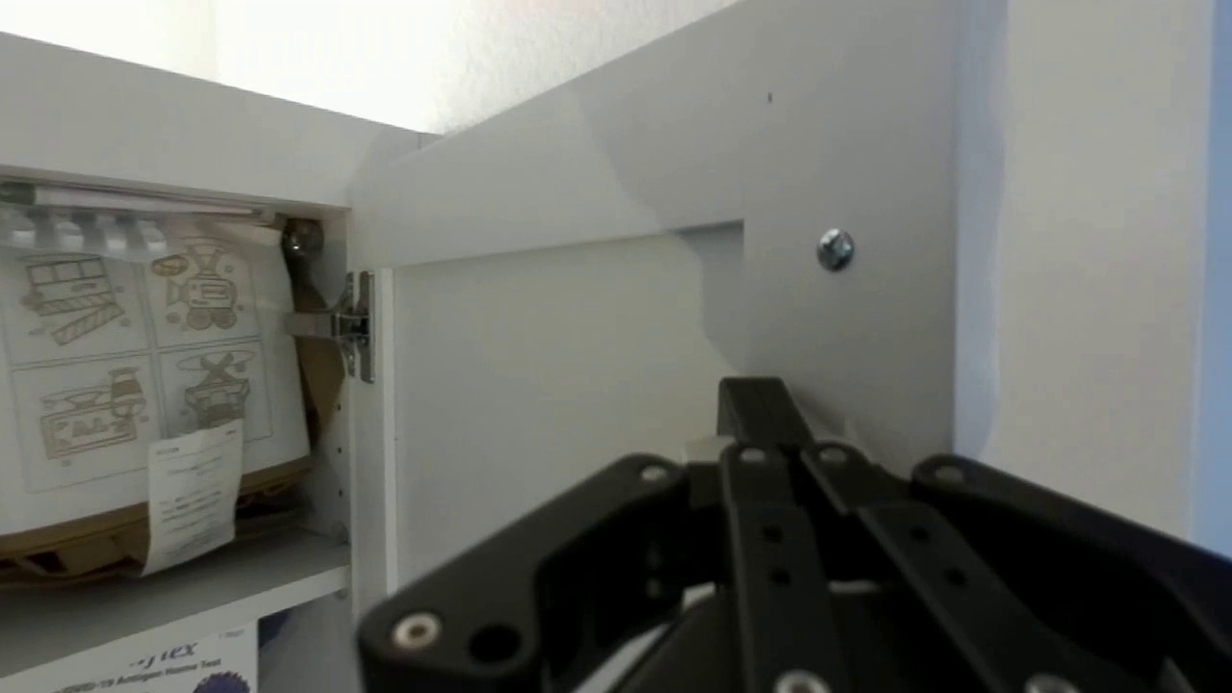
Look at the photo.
measured depth of the metal hinge (cm) ... 41.9
the receipt max extent (cm) ... 7.9
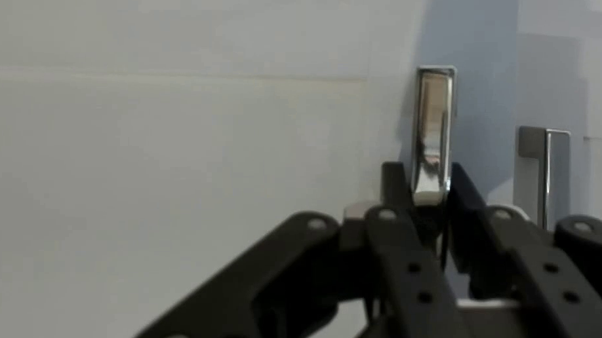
measured depth of the shiny metal bar handle near (433,131) (cm) ... 14.8
the shiny metal bar handle near (433,131) max extent (cm) ... 4.3
